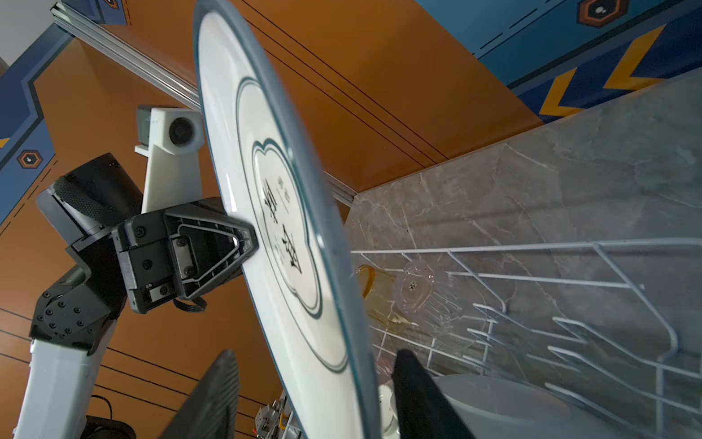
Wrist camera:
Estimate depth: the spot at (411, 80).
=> 53.0 cm
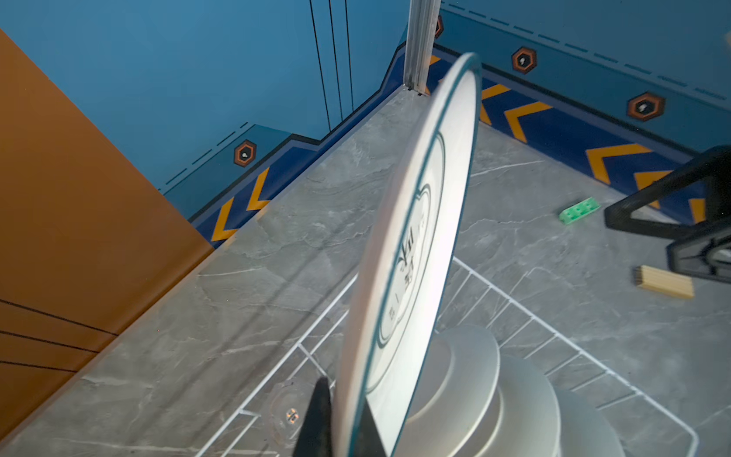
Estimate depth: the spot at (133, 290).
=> 44.1 cm
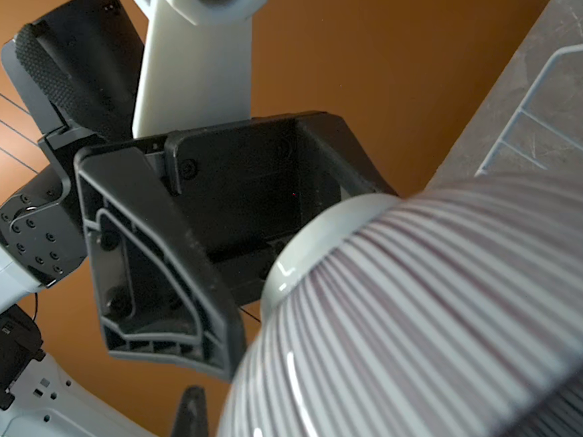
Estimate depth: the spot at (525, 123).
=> 55.9 cm
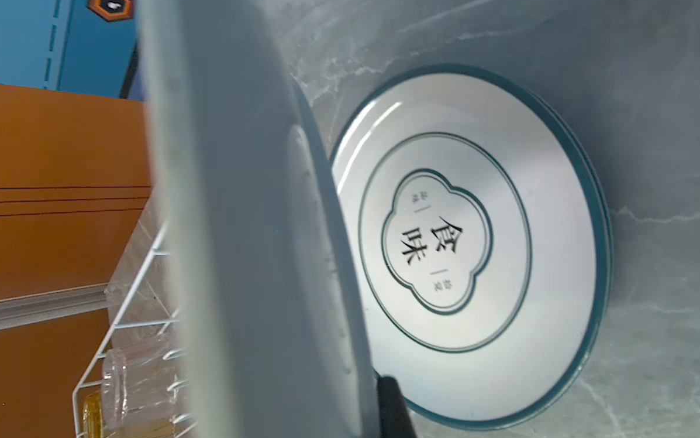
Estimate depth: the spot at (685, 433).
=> 16.7 cm
